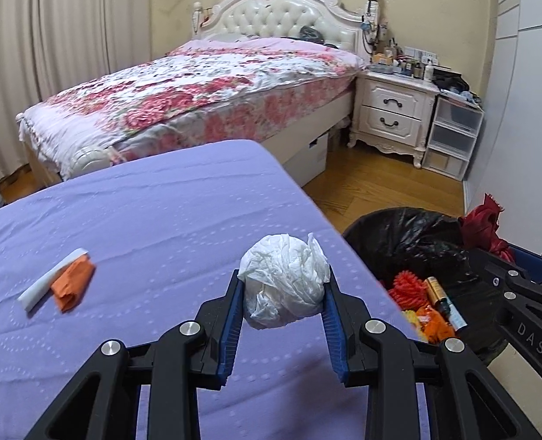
sensor-to-purple-covered table near (125, 223) distance ... 0.26 metres
range offset the white nightstand near (396, 109) behind the floral bed near (199, 100) ... 0.78 metres
real distance the battery near (444, 300) to the floral bed near (199, 100) ... 0.73 metres
front-most of the battery near (444, 300), the crumpled white tissue ball near (285, 282) ... the crumpled white tissue ball
lens-to-bin near (405, 236) distance ... 0.38 metres
the orange paper scrap near (74, 280) camera range ... 0.19 metres
distance camera to the point at (323, 212) ... 1.27 metres
the point at (235, 18) camera distance ... 1.97 metres
